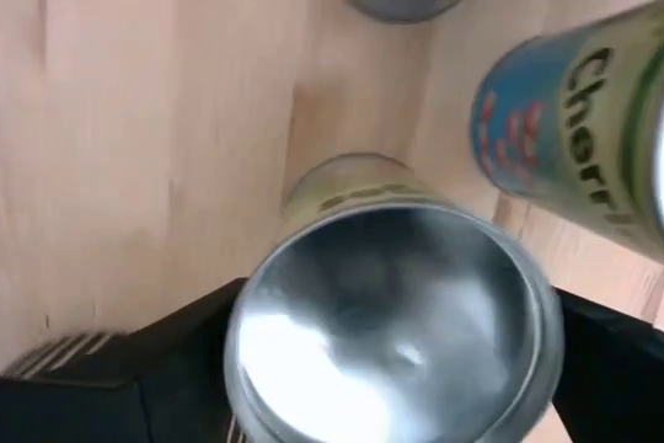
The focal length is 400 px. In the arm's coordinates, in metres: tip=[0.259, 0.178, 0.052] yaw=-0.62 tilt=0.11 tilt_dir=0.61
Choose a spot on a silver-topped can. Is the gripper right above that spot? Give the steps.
Silver-topped can: pixel (391, 326)
Spot straight below the gripper: (391, 292)
Error right in the picture ≈ -0.003 m
Error up in the picture ≈ 0.002 m
Picture right, in the arm's axes = (cos(yaw), sin(yaw)) = (cos(-0.62), sin(-0.62)) = (0.814, -0.581)
Picture up, in the arm's axes = (-sin(yaw), cos(yaw)) = (0.581, 0.814)
Move = error right × picture right + error up × picture up = -0.003 × (0.814, -0.581) + 0.002 × (0.581, 0.814) = (-0.001, 0.003) m
New position = tip + move = (0.259, 0.178) + (-0.001, 0.003) = (0.258, 0.181) m
Length of the move = √((-0.001)² + 0.003²) = 0.003 m
Lined up (within 0.02 m)? 0.003 < 0.02, so yes
